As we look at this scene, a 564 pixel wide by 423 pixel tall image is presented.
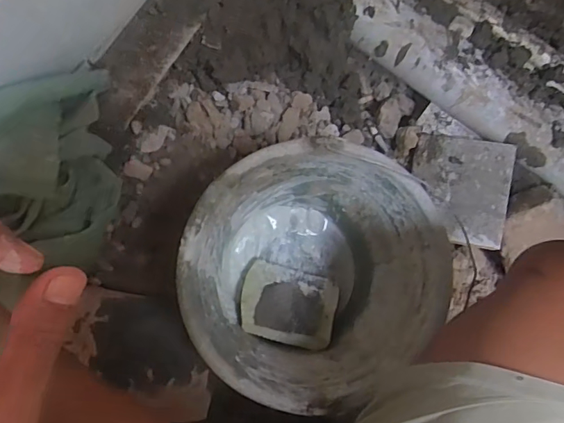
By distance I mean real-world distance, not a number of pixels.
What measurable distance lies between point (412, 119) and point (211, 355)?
0.42 meters

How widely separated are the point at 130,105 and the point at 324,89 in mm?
258

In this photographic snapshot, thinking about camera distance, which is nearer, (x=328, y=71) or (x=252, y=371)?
(x=252, y=371)

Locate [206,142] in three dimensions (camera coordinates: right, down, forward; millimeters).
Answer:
(-88, -80, 589)

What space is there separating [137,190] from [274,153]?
0.668 ft

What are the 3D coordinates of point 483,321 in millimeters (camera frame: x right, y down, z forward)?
(157, 86, 392)

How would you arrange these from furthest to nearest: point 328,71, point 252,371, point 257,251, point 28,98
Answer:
point 328,71 → point 257,251 → point 252,371 → point 28,98

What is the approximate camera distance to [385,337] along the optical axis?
0.53 meters

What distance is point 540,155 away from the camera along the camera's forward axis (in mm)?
650

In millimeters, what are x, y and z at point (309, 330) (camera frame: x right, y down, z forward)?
(30, 133, 555)

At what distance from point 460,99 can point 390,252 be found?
0.23 meters

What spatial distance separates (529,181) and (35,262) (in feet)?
2.15

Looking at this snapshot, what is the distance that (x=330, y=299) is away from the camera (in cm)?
59.1

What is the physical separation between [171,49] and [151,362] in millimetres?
355

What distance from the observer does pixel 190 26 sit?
583mm

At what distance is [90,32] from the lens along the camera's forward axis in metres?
0.52

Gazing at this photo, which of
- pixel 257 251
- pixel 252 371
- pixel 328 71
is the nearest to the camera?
pixel 252 371

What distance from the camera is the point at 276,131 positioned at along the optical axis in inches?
24.66

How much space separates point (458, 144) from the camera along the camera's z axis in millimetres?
668

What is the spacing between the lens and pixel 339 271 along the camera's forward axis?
2.079 feet

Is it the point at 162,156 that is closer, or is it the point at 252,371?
the point at 252,371

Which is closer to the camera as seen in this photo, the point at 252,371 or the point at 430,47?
the point at 252,371

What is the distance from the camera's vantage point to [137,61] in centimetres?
57.3
